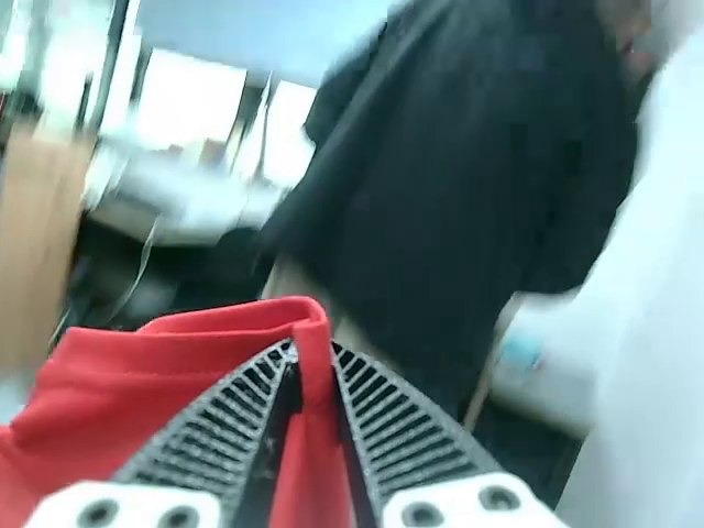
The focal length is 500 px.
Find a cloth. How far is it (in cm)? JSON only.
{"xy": [465, 182], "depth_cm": 61.9}
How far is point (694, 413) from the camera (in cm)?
115.3
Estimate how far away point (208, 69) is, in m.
2.083
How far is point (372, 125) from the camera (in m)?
0.646
